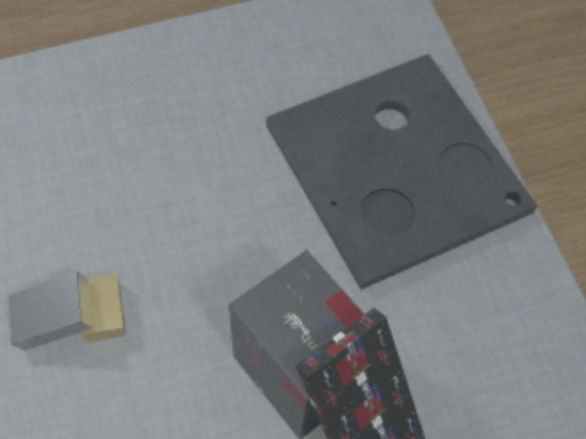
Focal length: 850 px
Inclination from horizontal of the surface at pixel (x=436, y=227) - 0 deg
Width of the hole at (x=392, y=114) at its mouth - 36mm
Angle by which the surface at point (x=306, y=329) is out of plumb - 90 deg
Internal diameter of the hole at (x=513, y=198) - 16mm
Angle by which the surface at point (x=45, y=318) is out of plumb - 69 deg
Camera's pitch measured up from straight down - 29 deg
